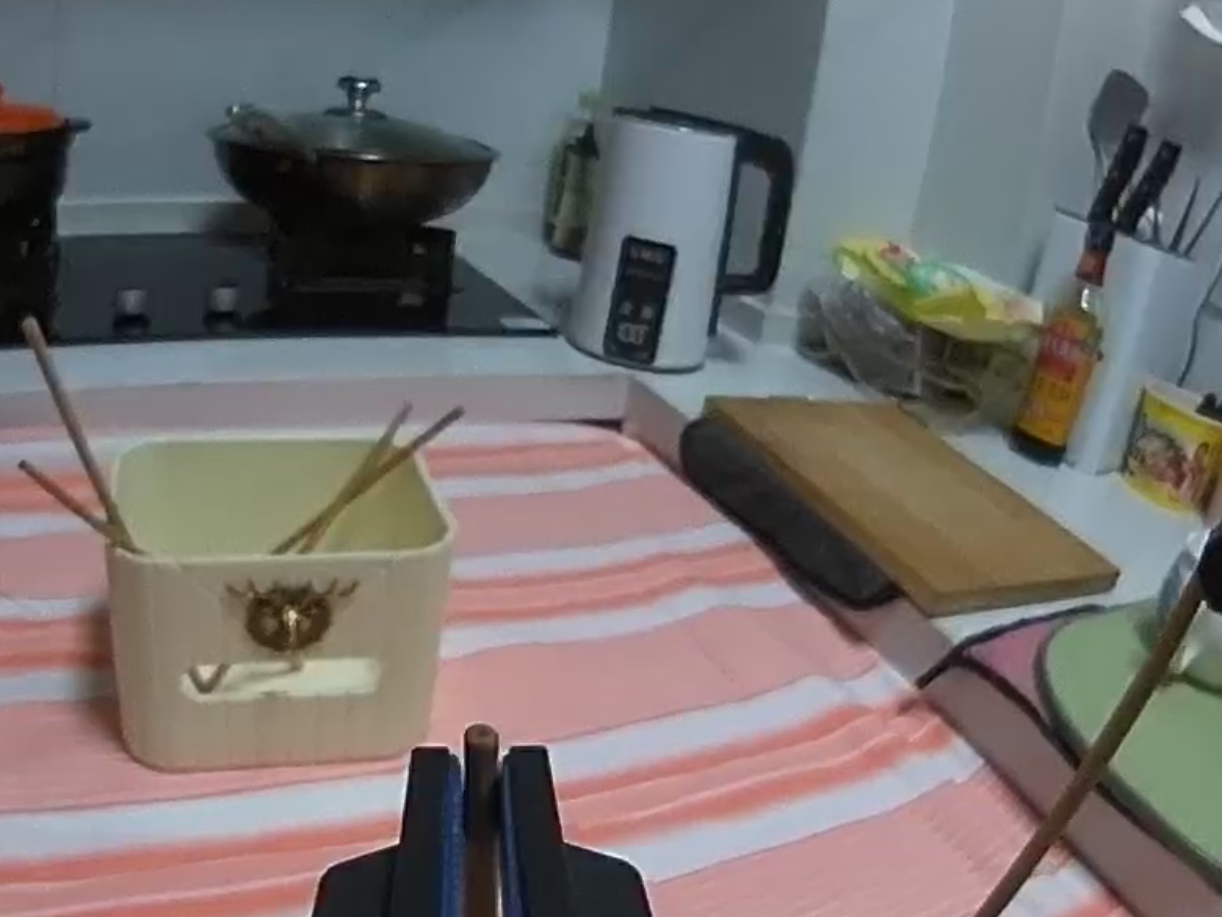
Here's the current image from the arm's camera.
If the pot located at column 342, row 168 were dragged vertically to the bottom of the photo, would the bottom-left quarter contain it? Return JSON.
=> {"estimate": "yes"}
Would taping a card over the right half of the image leave the cutting board located at column 951, row 535 mostly uncovered? Return JSON.
=> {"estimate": "no"}
To keep a napkin apart from the pot located at column 342, row 168, which side of the photo, left or right, should it be placed on? Return JSON.
=> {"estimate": "right"}
